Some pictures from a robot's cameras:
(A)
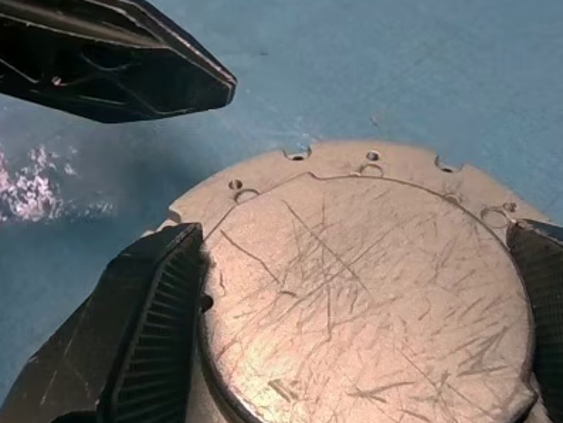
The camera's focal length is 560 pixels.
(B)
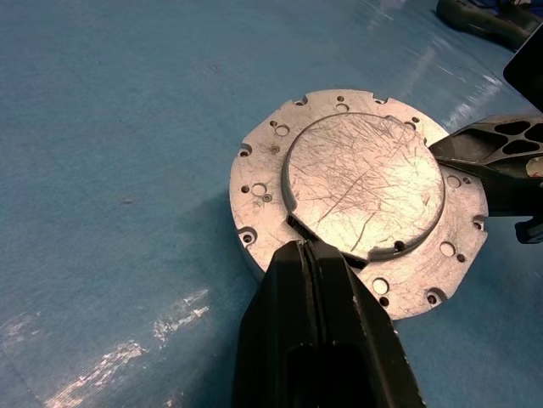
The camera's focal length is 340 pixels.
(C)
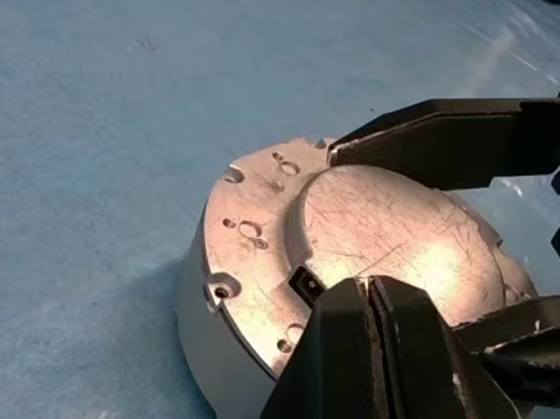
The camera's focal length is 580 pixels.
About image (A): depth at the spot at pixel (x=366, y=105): 19.9 cm
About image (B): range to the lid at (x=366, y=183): 11.4 cm
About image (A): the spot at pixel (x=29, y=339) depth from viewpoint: 15.2 cm
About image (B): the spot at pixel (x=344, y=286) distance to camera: 7.2 cm
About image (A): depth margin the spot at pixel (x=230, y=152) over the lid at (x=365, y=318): 10.0 cm
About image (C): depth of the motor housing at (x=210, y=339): 11.3 cm
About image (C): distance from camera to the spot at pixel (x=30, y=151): 16.9 cm
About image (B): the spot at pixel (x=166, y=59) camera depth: 20.8 cm
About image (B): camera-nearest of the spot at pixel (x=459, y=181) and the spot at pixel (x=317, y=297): the spot at pixel (x=317, y=297)
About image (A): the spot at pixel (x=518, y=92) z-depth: 19.3 cm
